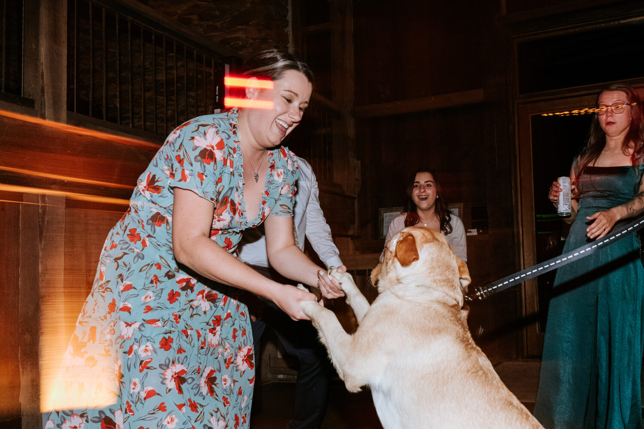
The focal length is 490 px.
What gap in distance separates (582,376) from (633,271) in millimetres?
775

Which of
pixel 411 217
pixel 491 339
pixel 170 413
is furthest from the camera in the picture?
pixel 491 339

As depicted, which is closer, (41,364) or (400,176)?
(41,364)

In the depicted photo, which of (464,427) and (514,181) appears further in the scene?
(514,181)

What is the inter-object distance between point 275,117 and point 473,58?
5.15 m

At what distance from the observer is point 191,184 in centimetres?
172

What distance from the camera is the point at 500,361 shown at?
6.05 meters

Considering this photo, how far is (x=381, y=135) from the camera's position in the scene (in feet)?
22.8

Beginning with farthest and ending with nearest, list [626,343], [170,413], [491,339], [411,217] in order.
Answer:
1. [491,339]
2. [411,217]
3. [626,343]
4. [170,413]

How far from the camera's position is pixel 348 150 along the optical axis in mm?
6938

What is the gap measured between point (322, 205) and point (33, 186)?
3.43m

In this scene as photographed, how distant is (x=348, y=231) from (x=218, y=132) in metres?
5.03

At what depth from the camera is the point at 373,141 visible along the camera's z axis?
7.00 meters

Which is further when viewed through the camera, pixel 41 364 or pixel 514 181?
pixel 514 181

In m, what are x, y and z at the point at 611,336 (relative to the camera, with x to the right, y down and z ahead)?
(1.90, 0.80, 3.22)

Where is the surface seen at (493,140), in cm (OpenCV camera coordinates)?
(218, -94, 623)

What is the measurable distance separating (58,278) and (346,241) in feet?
12.6

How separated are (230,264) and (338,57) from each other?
231 inches

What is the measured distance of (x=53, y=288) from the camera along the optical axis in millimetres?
3500

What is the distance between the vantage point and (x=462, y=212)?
6270 millimetres

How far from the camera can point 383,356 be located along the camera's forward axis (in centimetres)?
198

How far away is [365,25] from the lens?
22.9 ft

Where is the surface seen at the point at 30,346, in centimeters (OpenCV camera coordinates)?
(-201, 91, 337)
